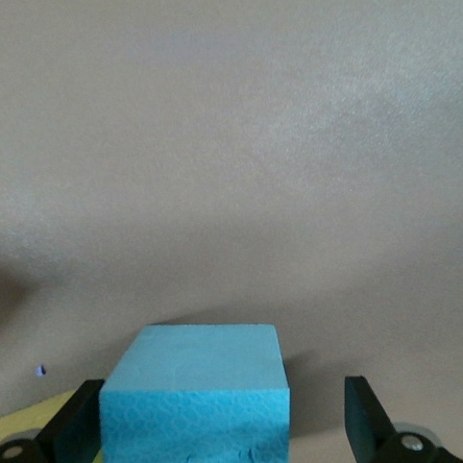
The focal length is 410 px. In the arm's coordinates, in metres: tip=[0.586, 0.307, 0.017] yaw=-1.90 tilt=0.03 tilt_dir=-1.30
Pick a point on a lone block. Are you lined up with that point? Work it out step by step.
Lone block: at (196, 399)
Going straight down, the gripper lands at: (227, 381)
Error right in the picture ~ -0.008 m
Error up in the picture ~ 0.013 m, ignoring height (the point only appears below the landing spot because of the viewpoint)
Picture right, in the arm's axes = (cos(yaw), sin(yaw)) = (cos(-1.90), sin(-1.90)) = (-0.323, -0.946)
Picture up, in the arm's axes = (-sin(yaw), cos(yaw)) = (0.946, -0.323)
Move = error right * picture right + error up * picture up = -0.008 * (-0.323, -0.946) + 0.013 * (0.946, -0.323) = (0.015, 0.003) m
New position = tip + move = (0.586, 0.307) + (0.015, 0.003) = (0.601, 0.310) m
Distance to move = sqrt(0.015**2 + 0.003**2) = 0.015 m
Lined up (within 0.02 m)? 0.015 < 0.02, so yes
